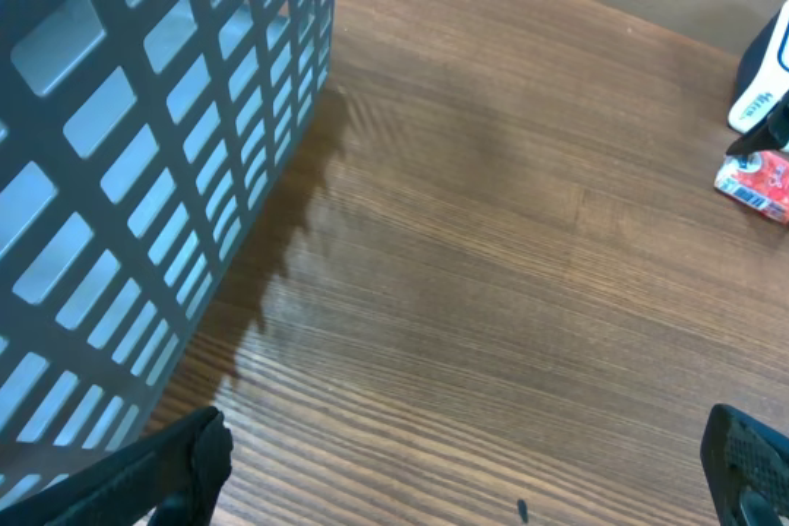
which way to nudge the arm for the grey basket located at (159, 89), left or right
The answer is left.
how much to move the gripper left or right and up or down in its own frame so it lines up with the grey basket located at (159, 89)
Go 0.097 meters to the left and 0.056 meters up.
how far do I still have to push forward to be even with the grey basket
0.087 meters ahead.
